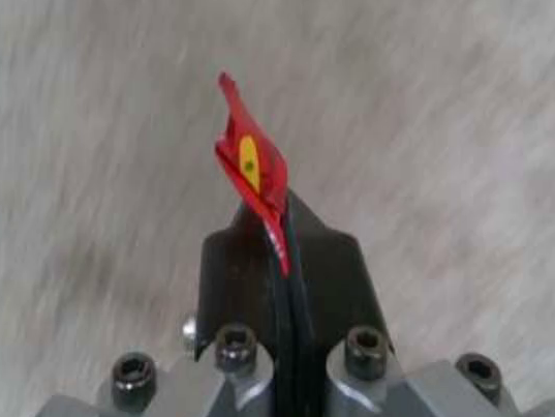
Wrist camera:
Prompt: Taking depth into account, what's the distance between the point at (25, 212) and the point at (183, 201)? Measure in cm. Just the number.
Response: 5.0

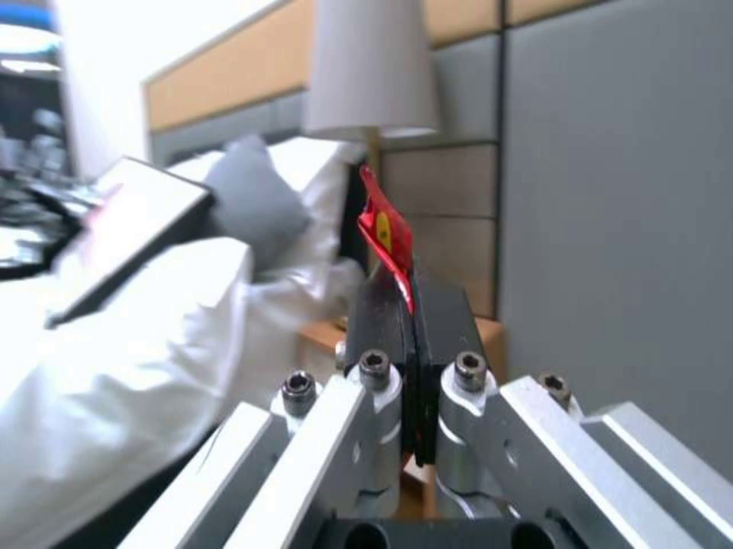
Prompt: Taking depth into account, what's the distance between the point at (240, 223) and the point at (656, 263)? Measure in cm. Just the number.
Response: 80.3

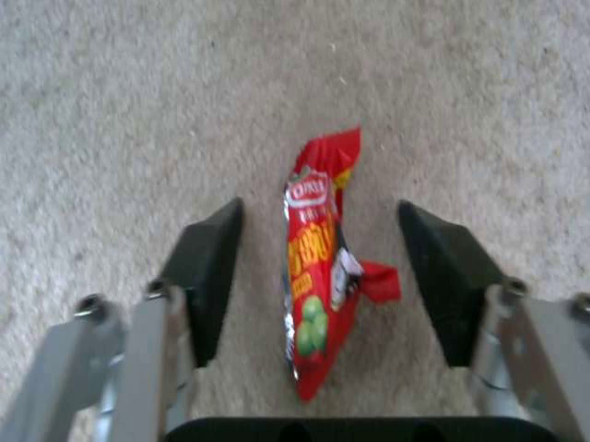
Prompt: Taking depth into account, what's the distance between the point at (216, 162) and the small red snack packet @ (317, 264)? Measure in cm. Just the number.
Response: 5.4

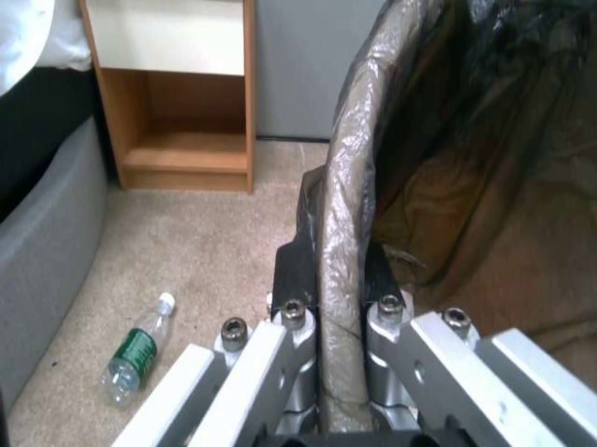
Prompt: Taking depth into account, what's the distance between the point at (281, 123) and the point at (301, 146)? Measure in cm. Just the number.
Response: 10.7

